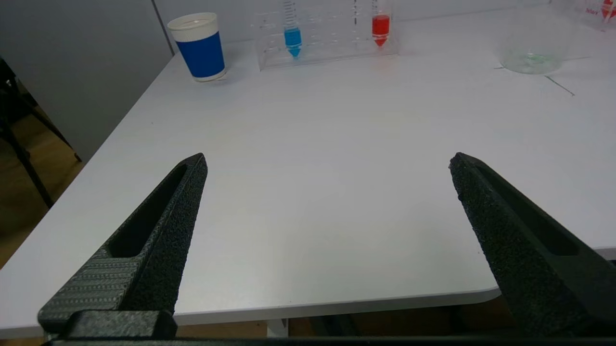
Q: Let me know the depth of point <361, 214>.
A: Roughly 27.1 cm.
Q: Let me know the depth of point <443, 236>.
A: Roughly 24.5 cm.
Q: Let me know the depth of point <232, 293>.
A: Roughly 22.9 cm.
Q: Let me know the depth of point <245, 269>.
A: Roughly 24.3 cm.
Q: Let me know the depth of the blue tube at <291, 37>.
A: Roughly 53.4 cm.
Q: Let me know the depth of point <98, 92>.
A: Roughly 82.9 cm.
